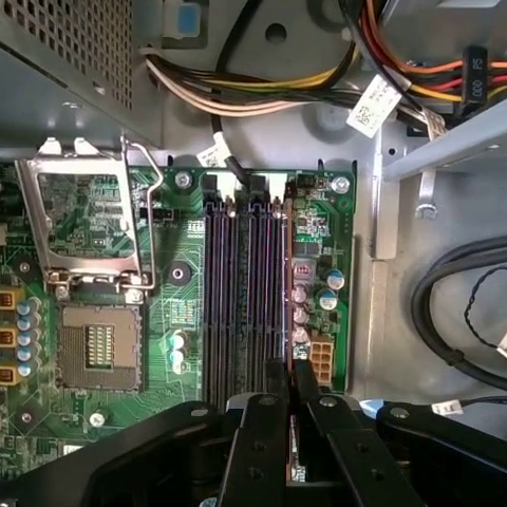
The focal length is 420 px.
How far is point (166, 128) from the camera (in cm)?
19.9
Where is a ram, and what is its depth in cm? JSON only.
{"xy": [287, 285], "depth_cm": 18.8}
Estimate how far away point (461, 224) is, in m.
0.202
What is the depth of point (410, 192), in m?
0.199
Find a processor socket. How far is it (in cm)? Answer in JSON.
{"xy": [100, 343], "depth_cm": 19.9}
